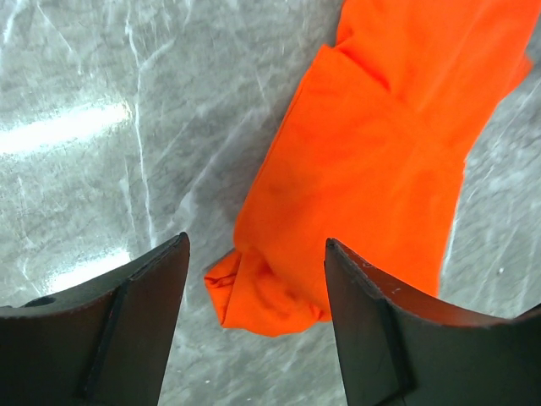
How far from the surface at (60, 178) is the surface at (233, 361)? -> about 19.1 cm
What's the distance to the surface at (24, 67) from the camera position? -> about 19.0 cm
Find the real distance, not the image one, between the surface at (232, 257) and the surface at (42, 151). -> about 14.1 cm
